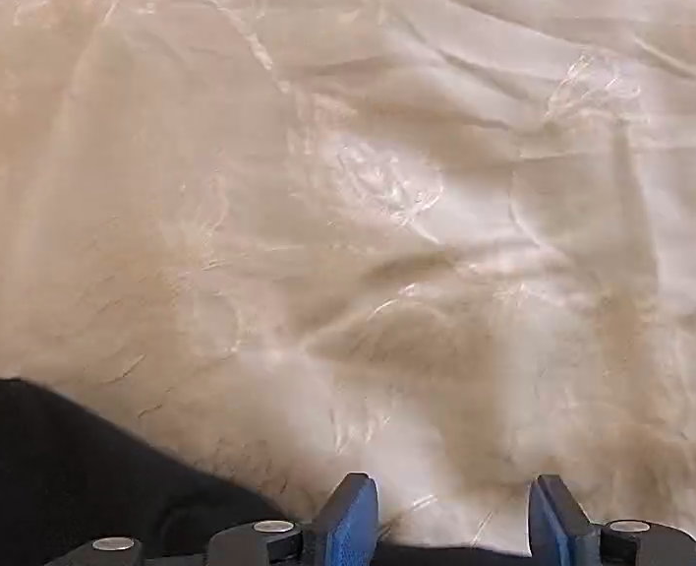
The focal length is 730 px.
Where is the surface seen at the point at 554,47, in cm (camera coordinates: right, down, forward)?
(8.0, -9.5, 26.9)

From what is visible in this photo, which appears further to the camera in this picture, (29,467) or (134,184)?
(134,184)

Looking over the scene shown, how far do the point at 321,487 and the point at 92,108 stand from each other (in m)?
0.16

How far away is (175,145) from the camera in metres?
0.25

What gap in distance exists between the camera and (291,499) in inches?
8.43

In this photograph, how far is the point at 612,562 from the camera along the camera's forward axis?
0.302 feet

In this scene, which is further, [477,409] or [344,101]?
[344,101]

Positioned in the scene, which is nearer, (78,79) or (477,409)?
(477,409)

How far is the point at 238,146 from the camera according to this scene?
0.829 feet

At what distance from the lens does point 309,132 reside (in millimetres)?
254

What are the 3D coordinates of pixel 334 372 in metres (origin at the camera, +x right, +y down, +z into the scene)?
(-0.004, 0.028, 0.228)

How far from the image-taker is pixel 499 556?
17.8 cm

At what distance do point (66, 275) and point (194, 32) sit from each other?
0.348 ft

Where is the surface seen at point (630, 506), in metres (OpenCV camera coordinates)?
(0.091, 0.073, 0.214)

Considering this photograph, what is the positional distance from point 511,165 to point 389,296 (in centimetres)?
6.6

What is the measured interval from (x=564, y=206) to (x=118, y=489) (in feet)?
0.57

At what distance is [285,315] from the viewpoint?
23.3cm

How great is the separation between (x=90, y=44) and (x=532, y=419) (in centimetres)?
22.1

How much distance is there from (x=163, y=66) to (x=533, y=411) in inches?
7.32

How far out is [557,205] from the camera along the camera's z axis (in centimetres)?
24.6

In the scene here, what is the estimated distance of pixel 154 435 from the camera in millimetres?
221
